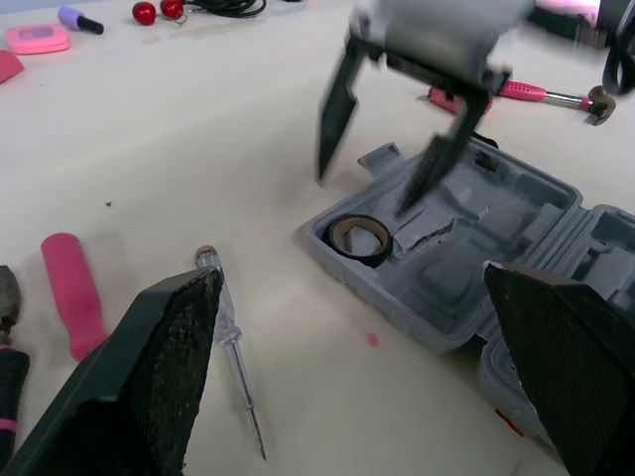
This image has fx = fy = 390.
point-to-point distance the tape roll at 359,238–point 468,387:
104 millimeters
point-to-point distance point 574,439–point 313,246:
183 millimeters
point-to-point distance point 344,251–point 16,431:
178 millimeters
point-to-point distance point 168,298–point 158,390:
16 millimeters
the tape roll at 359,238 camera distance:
250 millimeters
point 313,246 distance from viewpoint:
242 millimeters
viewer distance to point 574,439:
69 millimeters
